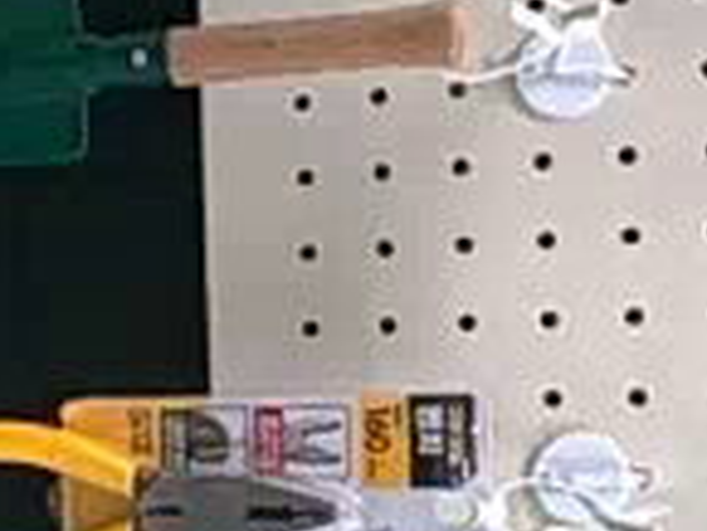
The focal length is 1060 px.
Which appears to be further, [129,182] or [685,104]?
[129,182]

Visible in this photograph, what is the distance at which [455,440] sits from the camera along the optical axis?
13.08 inches

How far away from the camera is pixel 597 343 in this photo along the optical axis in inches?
16.00

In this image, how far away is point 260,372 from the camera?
417mm

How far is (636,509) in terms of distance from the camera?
40.1cm

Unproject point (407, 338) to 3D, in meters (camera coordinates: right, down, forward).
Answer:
(0.018, 0.028, 0.412)

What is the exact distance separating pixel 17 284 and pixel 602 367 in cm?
24.8

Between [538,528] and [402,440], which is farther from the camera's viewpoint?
[538,528]

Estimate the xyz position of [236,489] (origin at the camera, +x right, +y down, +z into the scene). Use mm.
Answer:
(-37, 69, 324)

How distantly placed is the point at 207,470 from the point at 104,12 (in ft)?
0.73

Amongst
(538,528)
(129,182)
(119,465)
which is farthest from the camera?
(129,182)

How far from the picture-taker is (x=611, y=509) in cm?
40.1

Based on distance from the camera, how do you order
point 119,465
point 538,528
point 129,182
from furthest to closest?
1. point 129,182
2. point 538,528
3. point 119,465

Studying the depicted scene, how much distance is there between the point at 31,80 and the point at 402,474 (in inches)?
6.67

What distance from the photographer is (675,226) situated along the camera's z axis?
0.41 metres

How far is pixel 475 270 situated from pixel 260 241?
82 millimetres

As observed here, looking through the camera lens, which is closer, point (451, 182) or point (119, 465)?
point (119, 465)

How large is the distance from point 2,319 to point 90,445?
0.518ft

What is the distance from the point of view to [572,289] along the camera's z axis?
40.8 cm

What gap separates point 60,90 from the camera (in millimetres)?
325

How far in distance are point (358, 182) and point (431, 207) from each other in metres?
0.03

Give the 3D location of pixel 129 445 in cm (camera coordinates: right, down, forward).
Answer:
(-7.3, 5.8, 33.3)

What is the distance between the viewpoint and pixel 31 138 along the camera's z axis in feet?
1.10
